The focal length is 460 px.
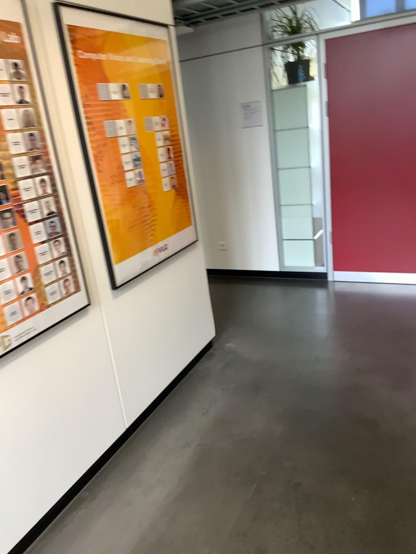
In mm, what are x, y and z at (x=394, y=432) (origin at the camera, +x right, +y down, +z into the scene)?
(934, 808, 2309)

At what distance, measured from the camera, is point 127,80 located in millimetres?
2379

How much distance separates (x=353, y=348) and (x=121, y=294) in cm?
167

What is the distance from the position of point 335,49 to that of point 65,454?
3.57 metres

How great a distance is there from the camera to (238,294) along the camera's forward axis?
14.4ft

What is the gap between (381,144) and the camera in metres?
3.87

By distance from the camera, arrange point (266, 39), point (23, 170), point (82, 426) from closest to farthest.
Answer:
point (23, 170) → point (82, 426) → point (266, 39)

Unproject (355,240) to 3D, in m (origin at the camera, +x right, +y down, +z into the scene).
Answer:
(1.36, -0.28, 4.24)

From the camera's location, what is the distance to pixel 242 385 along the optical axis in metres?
2.91

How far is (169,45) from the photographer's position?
273cm

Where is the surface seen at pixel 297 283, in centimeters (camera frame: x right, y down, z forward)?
(86, 12, 444)

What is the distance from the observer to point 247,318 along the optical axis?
152 inches

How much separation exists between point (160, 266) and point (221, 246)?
2.18 m

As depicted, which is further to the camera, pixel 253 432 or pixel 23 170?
pixel 253 432

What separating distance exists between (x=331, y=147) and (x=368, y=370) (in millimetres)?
2064

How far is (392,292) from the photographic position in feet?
13.2

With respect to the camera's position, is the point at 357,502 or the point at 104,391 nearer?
the point at 357,502

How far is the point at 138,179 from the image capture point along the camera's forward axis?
2.50 metres

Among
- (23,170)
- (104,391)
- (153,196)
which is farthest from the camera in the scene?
(153,196)

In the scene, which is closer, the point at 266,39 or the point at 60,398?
the point at 60,398

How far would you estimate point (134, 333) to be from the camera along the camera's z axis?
2555 mm

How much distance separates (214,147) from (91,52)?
2.50m

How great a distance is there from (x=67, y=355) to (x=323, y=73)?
10.4 feet
